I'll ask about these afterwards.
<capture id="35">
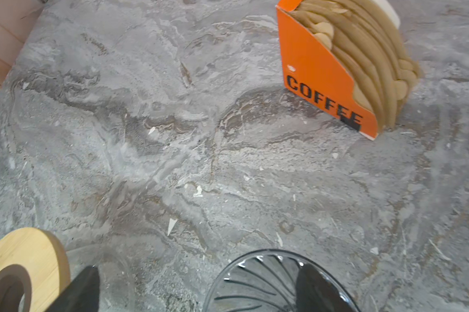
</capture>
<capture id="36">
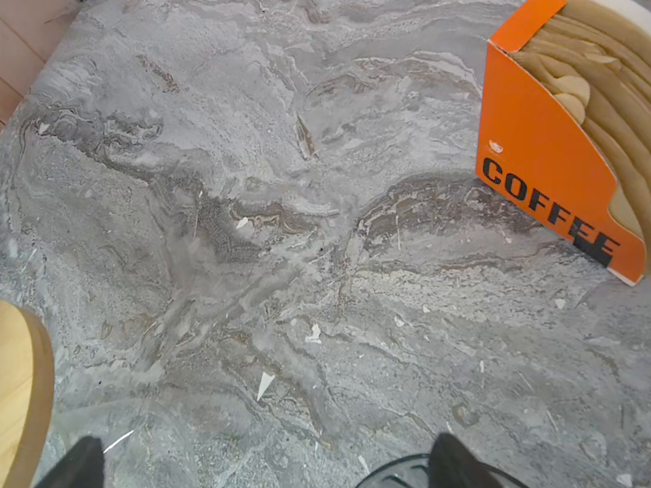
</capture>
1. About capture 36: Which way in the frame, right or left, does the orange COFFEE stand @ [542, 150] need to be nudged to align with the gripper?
left
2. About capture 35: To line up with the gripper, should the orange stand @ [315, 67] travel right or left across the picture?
left
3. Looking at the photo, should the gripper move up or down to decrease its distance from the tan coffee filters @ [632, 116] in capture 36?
up
